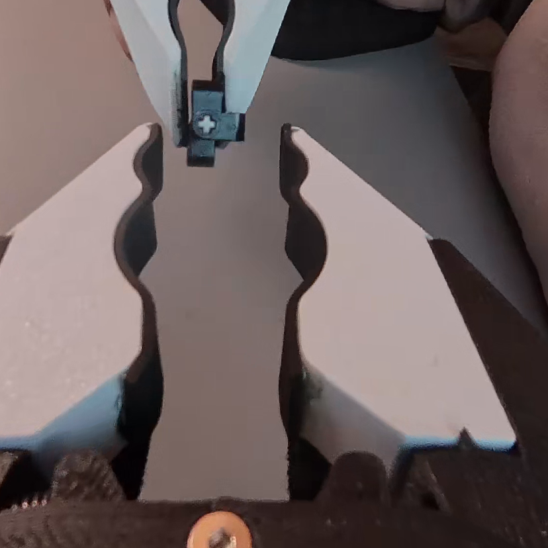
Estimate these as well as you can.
Input: Would you say the small connector at 210,123 lies more than 9.3 centimeters from where the camera is?
Output: Yes
Input: Give an estimate of the distance between the small connector at 210,123 and the spot at pixel 149,359. Measure in centimetres. Reply in plain English.
Output: Close to 8.5 centimeters.
Input: I want to know how far the spot at pixel 181,355 is from the camera. Measure in centimetres. Reply in plain English.
Output: About 19.7 centimeters.
Input: Which is the more distant of the spot at pixel 149,359 and the spot at pixel 198,126? Reply in plain English.
Output: The spot at pixel 198,126 is further.
Input: Which is closer to where the photo was taken from, the spot at pixel 115,57 or the spot at pixel 159,234? Reply in plain English.
Output: The spot at pixel 159,234, by the look of it.
Input: 60 centimeters: is the spot at pixel 282,224 farther than that from the camera?
Output: No
Input: What is the distance between the camera and the spot at pixel 253,453? Measure in centimetres. Reply in plain English.
Output: 18.9 centimeters or so.
